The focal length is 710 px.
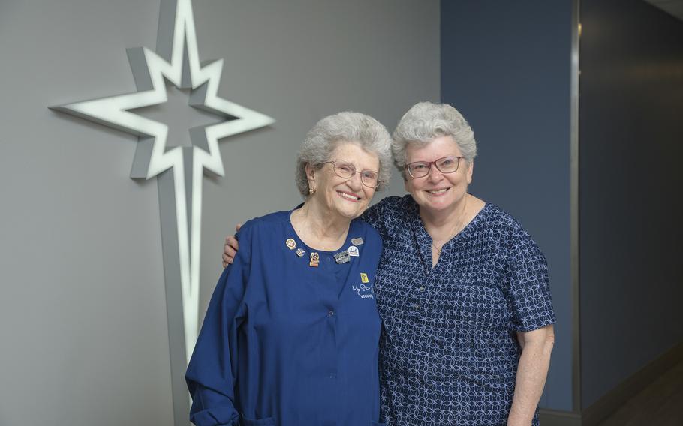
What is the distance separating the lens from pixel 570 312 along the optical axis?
4.21 metres

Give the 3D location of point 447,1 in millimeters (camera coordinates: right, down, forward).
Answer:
(694, -1386, 4668)

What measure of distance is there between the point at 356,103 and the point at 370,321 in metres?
2.12

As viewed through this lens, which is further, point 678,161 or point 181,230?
point 678,161

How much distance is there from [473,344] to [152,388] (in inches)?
51.3

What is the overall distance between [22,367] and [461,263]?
1.34m

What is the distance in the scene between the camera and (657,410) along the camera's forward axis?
181 inches

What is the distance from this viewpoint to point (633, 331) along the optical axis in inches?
198

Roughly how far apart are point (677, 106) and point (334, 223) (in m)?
4.79

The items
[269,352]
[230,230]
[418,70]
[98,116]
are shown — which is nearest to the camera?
[269,352]

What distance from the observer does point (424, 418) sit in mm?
1948

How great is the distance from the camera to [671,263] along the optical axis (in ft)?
18.8

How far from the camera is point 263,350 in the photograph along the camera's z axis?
186 centimetres

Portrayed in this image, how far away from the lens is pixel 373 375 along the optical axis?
1956 mm

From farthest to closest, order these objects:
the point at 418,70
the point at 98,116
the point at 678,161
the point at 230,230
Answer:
the point at 678,161
the point at 418,70
the point at 230,230
the point at 98,116

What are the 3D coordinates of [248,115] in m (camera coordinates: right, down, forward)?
(-0.39, -0.41, 3.01)

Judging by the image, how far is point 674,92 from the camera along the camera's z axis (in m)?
5.71

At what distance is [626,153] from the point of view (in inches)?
189

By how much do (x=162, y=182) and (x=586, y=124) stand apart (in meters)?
2.69

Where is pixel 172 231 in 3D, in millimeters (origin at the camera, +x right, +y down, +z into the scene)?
(-629, 68, 2652)

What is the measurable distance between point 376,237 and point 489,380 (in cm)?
53

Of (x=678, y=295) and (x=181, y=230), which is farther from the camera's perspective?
(x=678, y=295)

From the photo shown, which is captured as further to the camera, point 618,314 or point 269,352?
point 618,314
